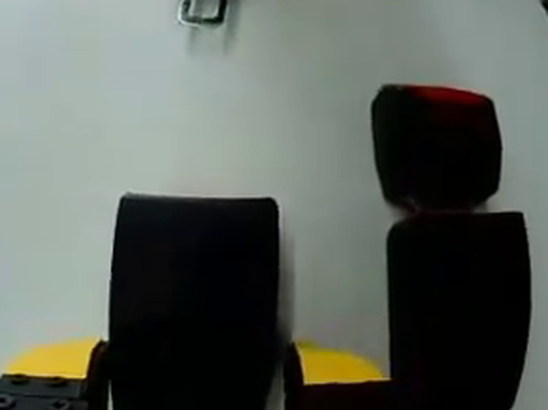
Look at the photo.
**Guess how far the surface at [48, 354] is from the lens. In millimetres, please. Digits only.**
87

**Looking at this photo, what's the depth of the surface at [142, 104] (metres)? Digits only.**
0.157

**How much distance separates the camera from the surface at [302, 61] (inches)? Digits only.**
6.9

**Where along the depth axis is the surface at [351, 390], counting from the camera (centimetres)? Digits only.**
8.4

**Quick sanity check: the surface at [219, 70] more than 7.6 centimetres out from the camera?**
yes

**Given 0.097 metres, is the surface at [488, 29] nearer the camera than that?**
no

